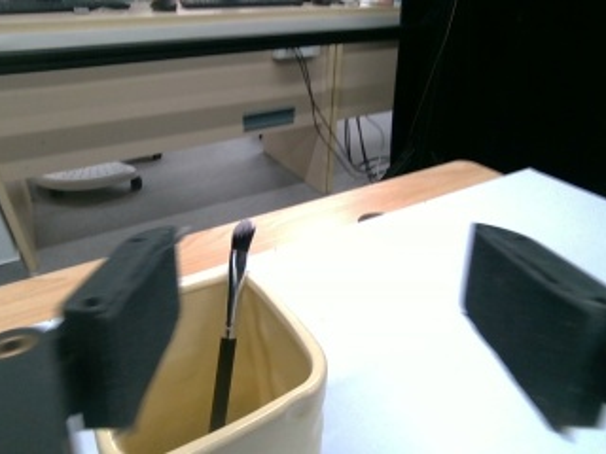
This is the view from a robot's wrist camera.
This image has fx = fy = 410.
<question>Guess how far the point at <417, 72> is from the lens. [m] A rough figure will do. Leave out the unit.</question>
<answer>1.4</answer>
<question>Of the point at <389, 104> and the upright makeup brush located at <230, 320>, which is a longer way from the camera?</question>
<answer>point at <389, 104></answer>
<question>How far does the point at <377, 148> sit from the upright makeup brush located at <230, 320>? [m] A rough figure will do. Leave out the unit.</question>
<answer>1.9</answer>
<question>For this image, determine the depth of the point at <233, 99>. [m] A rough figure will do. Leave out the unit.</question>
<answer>1.4</answer>
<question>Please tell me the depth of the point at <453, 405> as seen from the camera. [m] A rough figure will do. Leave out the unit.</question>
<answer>0.3</answer>
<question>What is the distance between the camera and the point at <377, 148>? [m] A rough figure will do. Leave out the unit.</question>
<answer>2.0</answer>
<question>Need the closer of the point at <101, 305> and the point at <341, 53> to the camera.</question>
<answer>point at <101, 305></answer>
